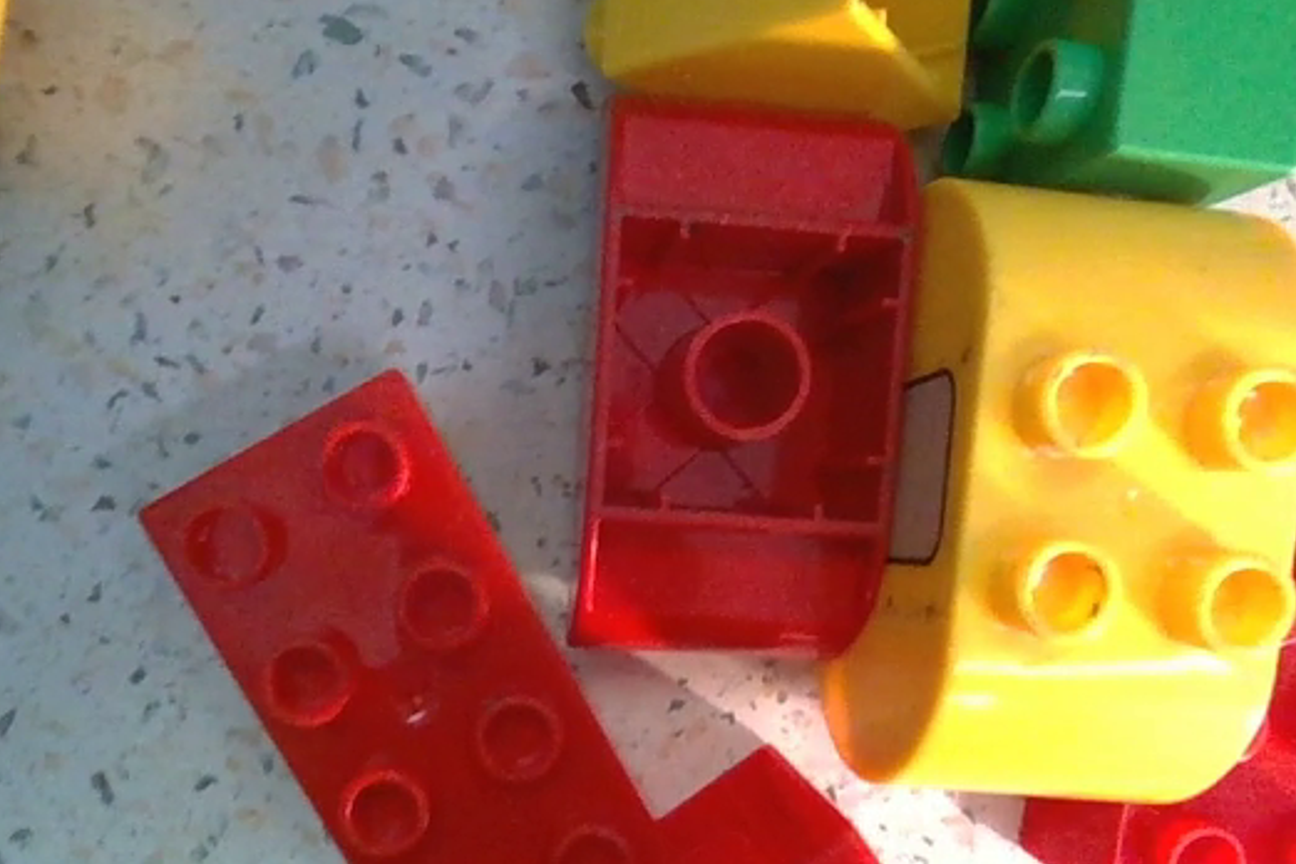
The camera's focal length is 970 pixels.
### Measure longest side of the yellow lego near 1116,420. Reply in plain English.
The actual length of the yellow lego near 1116,420 is close to 5.7 centimeters.

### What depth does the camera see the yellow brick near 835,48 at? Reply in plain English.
The depth of the yellow brick near 835,48 is 9.3 centimeters.

